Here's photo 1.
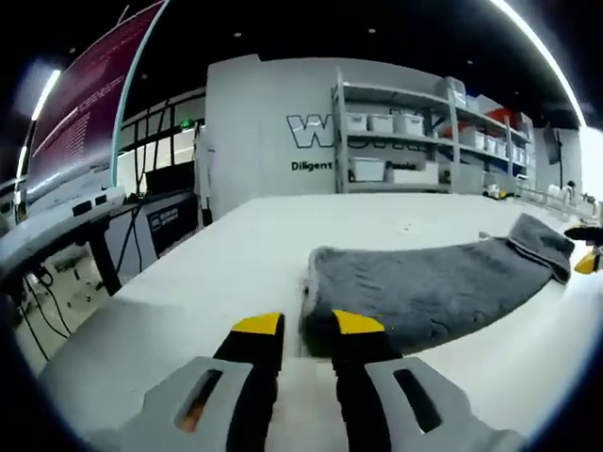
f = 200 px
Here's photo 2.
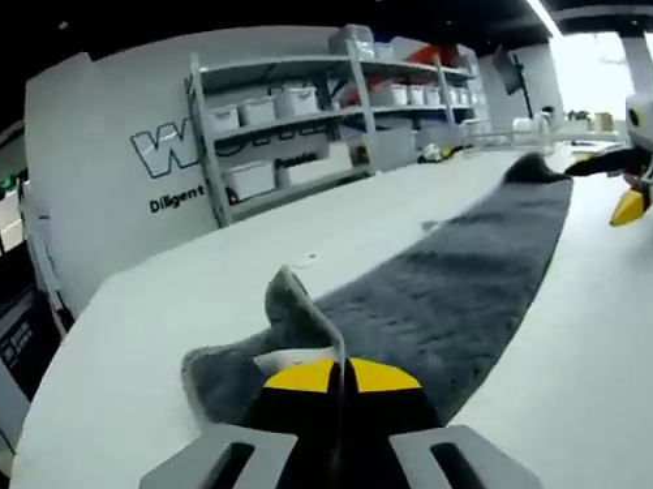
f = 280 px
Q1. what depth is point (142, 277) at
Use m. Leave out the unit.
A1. 0.58

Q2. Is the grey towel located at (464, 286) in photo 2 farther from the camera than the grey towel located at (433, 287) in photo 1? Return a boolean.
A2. True

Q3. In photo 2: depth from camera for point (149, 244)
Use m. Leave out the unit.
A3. 2.12

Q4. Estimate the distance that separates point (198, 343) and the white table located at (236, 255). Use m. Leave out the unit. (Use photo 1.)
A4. 0.19

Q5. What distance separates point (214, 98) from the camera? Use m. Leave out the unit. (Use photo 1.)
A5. 2.09

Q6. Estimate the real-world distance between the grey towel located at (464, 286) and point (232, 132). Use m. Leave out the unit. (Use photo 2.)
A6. 2.05

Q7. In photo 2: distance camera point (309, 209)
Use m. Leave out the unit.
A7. 0.81

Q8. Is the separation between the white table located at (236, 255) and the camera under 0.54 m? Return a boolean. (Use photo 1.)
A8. True

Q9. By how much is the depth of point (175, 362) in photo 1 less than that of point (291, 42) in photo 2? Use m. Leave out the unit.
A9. 2.44

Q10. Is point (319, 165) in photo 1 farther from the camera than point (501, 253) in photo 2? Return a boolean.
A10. True

